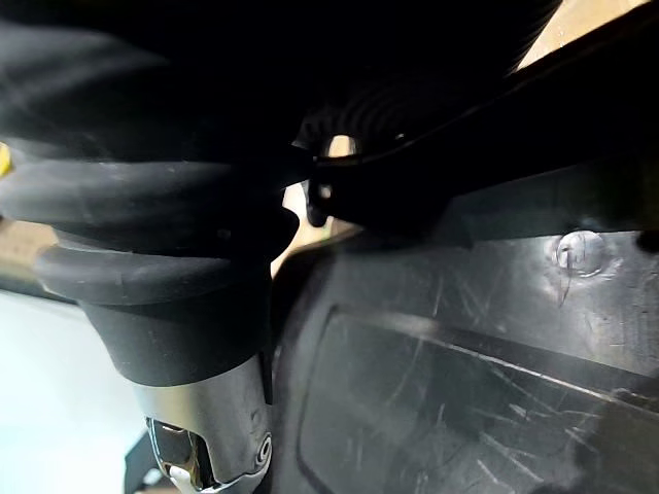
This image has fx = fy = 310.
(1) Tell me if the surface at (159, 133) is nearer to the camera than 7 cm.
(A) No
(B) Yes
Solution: (B) Yes
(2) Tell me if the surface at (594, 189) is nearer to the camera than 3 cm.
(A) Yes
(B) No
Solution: (B) No
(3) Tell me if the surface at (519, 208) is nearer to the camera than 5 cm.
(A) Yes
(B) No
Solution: (B) No
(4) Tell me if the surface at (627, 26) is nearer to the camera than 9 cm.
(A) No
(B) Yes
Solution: (B) Yes
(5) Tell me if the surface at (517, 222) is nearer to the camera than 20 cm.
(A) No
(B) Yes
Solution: (B) Yes
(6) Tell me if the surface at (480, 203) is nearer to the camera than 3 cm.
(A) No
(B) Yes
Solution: (A) No
